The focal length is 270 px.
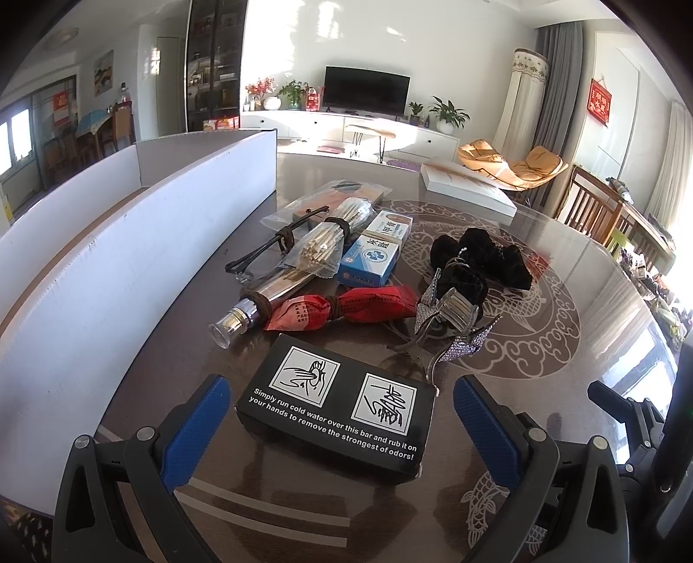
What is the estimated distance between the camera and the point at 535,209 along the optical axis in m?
2.104

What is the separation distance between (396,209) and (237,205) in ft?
0.777

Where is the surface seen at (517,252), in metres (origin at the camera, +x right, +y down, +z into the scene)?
(0.215, -0.059, 0.266)

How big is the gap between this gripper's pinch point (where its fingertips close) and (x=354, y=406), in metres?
0.023

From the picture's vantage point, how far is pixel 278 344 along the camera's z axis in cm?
15.9

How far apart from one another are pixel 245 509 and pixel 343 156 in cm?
290.7

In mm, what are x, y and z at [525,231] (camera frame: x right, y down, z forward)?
(374, -139, 428)

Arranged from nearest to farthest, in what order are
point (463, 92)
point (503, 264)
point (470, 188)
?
point (503, 264)
point (470, 188)
point (463, 92)

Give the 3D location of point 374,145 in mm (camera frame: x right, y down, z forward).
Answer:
(387, -1711, 2570)

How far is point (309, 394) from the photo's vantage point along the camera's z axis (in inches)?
5.40

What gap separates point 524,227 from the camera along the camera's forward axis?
0.445m

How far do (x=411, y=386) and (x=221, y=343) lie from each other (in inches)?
5.33

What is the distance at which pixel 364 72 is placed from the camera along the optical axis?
82.75 inches

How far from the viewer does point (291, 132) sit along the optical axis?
259.8 centimetres

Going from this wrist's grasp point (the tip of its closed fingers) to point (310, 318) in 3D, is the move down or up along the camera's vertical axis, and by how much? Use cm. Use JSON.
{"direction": "up", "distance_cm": 2.2}

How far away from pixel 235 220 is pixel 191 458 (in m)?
0.290

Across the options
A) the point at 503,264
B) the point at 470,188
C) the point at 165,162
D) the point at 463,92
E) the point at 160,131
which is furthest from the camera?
the point at 160,131

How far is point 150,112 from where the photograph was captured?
2717 millimetres

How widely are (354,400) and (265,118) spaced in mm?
3328

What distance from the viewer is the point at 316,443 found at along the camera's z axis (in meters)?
0.120

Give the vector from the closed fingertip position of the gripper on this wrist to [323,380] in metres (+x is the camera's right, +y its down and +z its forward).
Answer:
(-0.008, 0.009, 0.014)

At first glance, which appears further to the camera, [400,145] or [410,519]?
[400,145]

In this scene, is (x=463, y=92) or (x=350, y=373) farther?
(x=463, y=92)

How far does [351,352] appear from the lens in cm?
20.1

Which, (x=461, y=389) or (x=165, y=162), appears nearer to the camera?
(x=461, y=389)

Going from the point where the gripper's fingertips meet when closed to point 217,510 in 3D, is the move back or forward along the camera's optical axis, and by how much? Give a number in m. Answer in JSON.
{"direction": "back", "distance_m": 0.023}

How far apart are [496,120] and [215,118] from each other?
332.0 cm
